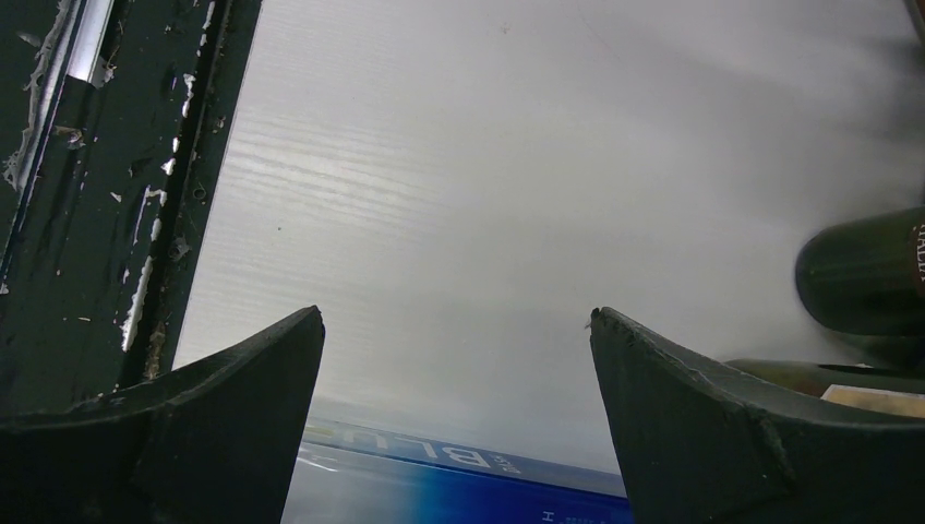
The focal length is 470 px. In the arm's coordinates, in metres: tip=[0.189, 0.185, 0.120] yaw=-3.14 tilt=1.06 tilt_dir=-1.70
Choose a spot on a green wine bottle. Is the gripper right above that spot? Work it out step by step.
Green wine bottle: at (862, 259)
Where the gripper would land: (410, 324)
Offset right in the picture ≈ 0.257 m
Offset up in the picture ≈ 0.039 m
Picture right, in the arm's axes = (cos(yaw), sin(yaw)) = (cos(-3.14), sin(-3.14)) = (-1.000, -0.002)
Picture up, in the arm's axes = (-sin(yaw), cos(yaw)) = (0.002, -1.000)
Move = offset right × picture right + offset up × picture up = 0.257 × (-1.000, -0.002) + 0.039 × (0.002, -1.000) = (-0.257, -0.040) m
Goal = tip + move = (0.189, 0.185) + (-0.257, -0.040) = (-0.068, 0.145) m
Distance to move = √((-0.257)² + (-0.040)²) = 0.260 m
Lined up (within 0.02 m)? 0.260 ≥ 0.02, so no
